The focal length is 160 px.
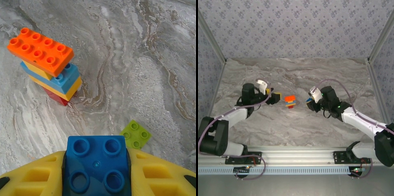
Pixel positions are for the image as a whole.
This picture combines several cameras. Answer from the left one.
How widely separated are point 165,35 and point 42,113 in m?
0.258

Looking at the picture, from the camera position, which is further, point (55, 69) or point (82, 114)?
point (82, 114)

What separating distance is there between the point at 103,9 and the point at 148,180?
0.348 m

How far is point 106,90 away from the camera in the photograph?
0.253m

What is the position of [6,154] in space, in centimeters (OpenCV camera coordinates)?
(-12.8, 7.9, 21.7)

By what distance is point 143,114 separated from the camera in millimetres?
234

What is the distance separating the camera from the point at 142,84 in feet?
0.836

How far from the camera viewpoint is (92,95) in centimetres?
25.0

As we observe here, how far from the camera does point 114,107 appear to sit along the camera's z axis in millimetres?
241

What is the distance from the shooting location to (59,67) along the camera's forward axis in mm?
149

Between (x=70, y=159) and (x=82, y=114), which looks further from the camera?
(x=82, y=114)

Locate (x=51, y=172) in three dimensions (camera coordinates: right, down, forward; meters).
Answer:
(-0.020, 0.031, 0.066)

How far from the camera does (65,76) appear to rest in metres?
0.175

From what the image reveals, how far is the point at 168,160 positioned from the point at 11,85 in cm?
26.5

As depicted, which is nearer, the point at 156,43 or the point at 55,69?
the point at 55,69

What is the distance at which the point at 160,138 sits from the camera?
219 mm

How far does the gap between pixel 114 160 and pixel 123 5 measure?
1.130ft
